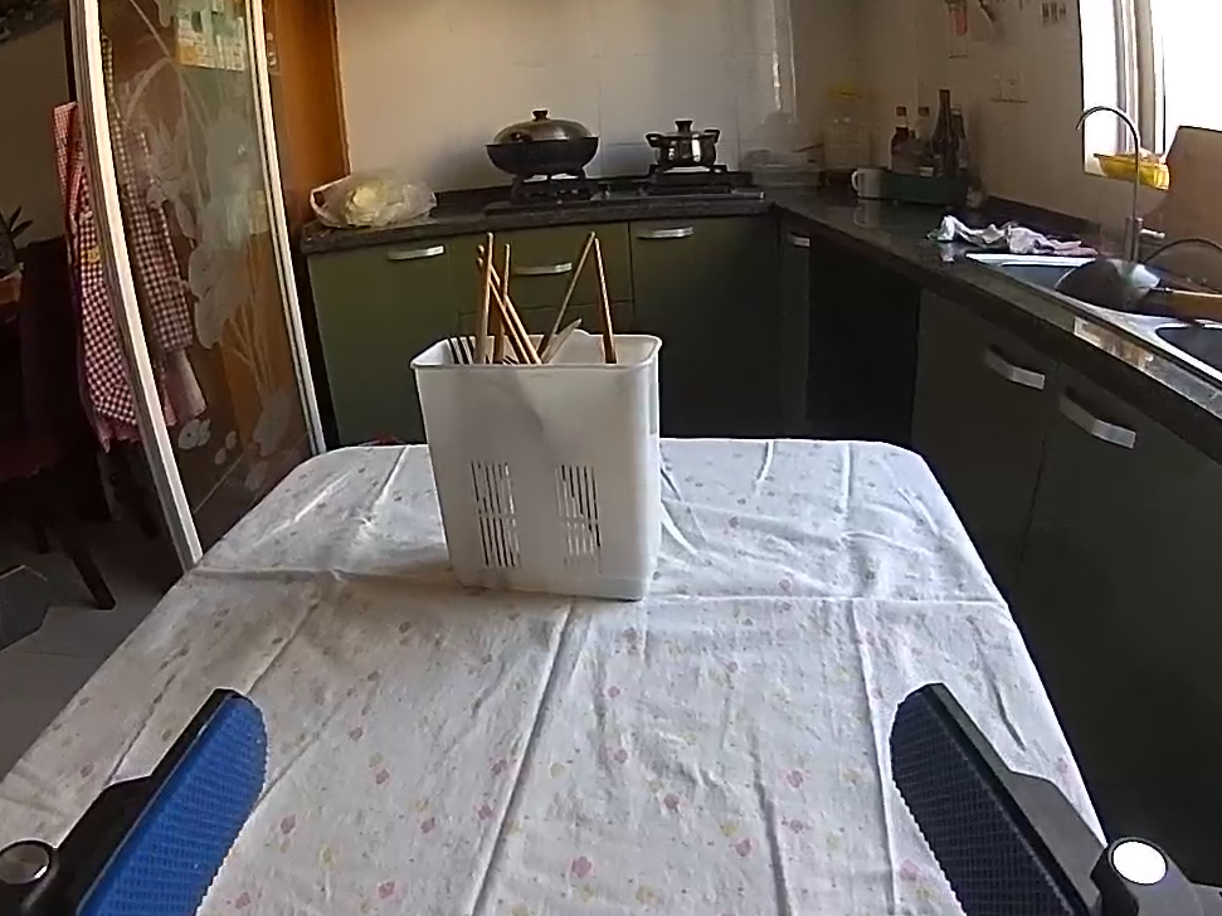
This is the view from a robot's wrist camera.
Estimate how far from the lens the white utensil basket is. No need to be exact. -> About 46 cm.
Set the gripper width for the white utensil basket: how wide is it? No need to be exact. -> About 14 cm.
